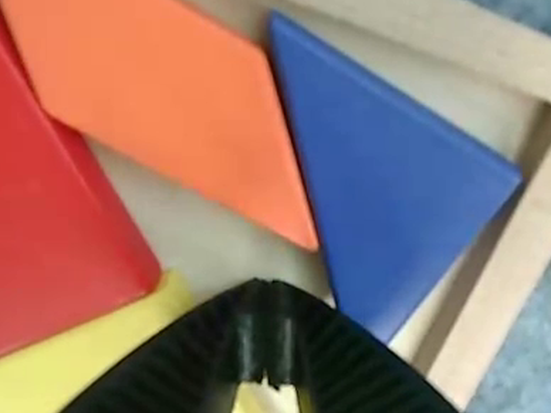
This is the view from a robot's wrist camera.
> How much distance separates the camera from the square wooden tray at (x=409, y=17), in mm?
approx. 94 mm
> Could you estimate how far the orange parallelogram at (x=146, y=111) is from the camera, in mm?
approx. 101 mm
> Tell me the distance from the viewpoint to the blue triangle at (x=388, y=182). Use mm.
approx. 104 mm
> What is the direct line distance between the blue triangle at (x=388, y=182) and the square wooden tray at (x=409, y=17), in mm?
approx. 26 mm
> Tell me how far into the scene the spot at pixel (x=158, y=365) sits, measured from the camera. Use mm.
approx. 98 mm
> From this vantage point, how far off is the spot at pixel (x=125, y=40), in mm?
approx. 97 mm
> Kindly provide the distance between the spot at pixel (x=158, y=365) and the orange parallelogram at (x=146, y=111). Use mm.
approx. 39 mm
